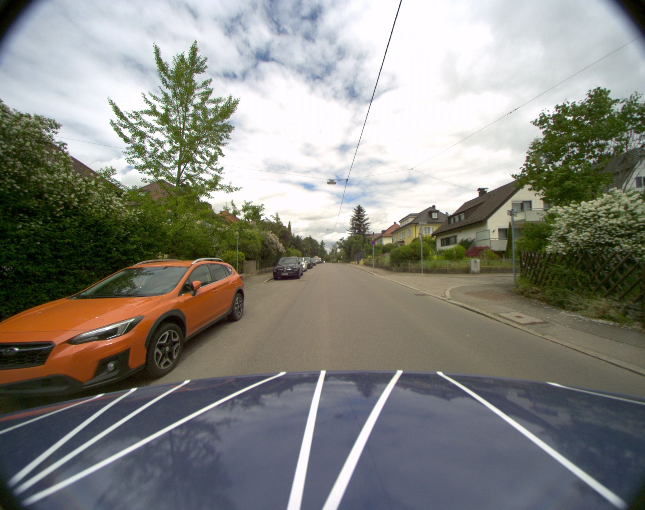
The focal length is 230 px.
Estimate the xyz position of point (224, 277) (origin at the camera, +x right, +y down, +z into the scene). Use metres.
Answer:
(-2.38, 0.48, 5.43)

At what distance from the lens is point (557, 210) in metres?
7.07

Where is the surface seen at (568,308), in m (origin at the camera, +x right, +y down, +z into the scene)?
(5.81, 1.22, 5.38)

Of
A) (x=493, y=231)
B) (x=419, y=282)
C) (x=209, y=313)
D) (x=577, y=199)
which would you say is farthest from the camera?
(x=493, y=231)

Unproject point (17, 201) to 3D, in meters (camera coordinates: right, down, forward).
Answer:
(-5.67, -1.03, 4.20)

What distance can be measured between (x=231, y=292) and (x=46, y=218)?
387 cm

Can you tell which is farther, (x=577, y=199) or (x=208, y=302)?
(x=577, y=199)

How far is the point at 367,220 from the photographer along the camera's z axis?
3009 inches

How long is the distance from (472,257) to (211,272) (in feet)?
68.8

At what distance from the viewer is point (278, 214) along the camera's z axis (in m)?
57.5

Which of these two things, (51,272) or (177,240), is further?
(177,240)

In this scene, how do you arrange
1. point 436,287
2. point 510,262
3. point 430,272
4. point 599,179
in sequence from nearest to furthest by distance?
point 599,179, point 436,287, point 430,272, point 510,262

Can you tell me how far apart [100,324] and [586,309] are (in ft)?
29.3

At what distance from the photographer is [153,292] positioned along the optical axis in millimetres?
4705

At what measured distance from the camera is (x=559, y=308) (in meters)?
5.64

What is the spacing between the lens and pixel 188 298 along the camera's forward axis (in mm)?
4413

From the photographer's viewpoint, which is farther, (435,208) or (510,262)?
(435,208)

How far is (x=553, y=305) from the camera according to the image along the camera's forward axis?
5.79 m

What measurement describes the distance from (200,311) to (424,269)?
17.1 meters

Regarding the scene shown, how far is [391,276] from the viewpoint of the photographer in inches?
724

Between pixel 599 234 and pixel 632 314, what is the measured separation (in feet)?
5.42

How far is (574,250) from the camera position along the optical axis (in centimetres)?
526

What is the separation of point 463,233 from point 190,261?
93.1 ft
